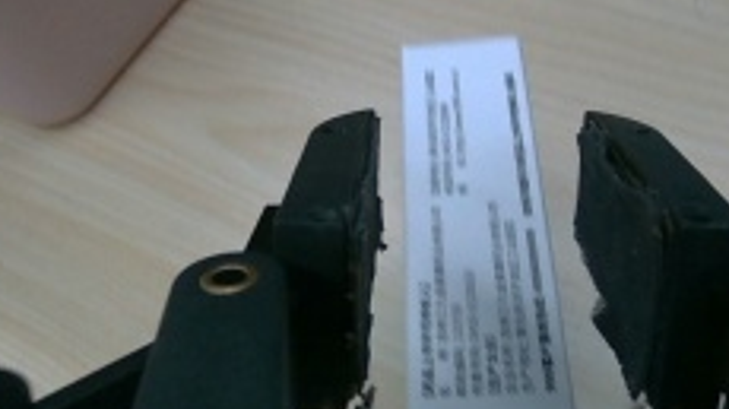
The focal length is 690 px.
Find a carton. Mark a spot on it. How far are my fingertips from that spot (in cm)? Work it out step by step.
Where the fingertips would meet: pixel (474, 163), depth ≈ 11.2 cm
Carton: pixel (486, 267), depth ≈ 13.1 cm
Forward = object depth - fingertip depth = 13.1 - 11.2 = 1.9 cm
Right of the fingertips ≈ 0.4 cm
Down from the fingertips ≈ 2.1 cm
Total distance = sqrt(forward^2 + right^2 + down^2) = sqrt(1.9^2 + 0.4^2 + 2.1^2) = 2.9 cm
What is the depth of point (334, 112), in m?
0.272
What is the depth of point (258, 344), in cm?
6.1
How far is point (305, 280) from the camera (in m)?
0.076
